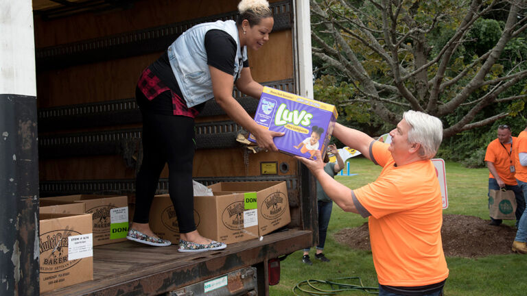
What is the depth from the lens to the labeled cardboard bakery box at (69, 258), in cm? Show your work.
Opposite edges: (66, 214), (66, 287)
Real size parallel to the image plane: about 32.2 cm
Size in pixels = 287 - 214 = 73 px
Focal length: about 490 px
Depth = focal length * real size / size in pixels = 490 * 32.2 / 73 = 216.1 cm
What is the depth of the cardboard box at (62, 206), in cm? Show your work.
Opposite edges: (39, 206), (85, 207)
Real size parallel to the image plane: about 27.5 cm
Size in pixels = sqrt((85 - 39)^2 + (207 - 206)^2) = 46 px
Depth = focal length * real size / size in pixels = 490 * 27.5 / 46 = 292.9 cm
